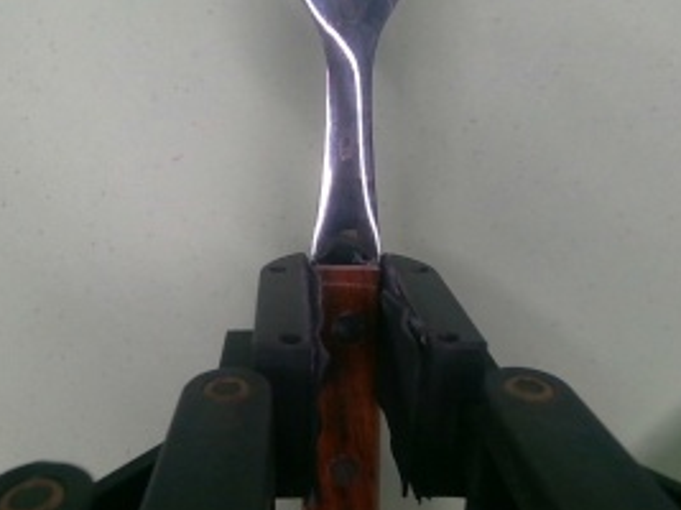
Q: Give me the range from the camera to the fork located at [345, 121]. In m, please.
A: It's 0.089 m away.
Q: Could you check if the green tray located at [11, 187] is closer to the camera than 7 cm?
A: no
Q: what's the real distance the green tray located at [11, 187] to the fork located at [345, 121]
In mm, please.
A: It's about 86 mm.
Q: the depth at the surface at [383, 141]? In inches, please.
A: The surface at [383, 141] sits about 5.0 in away.
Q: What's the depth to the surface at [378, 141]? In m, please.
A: It's roughly 0.126 m from the lens.
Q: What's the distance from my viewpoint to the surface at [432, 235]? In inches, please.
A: Around 5.0 in.
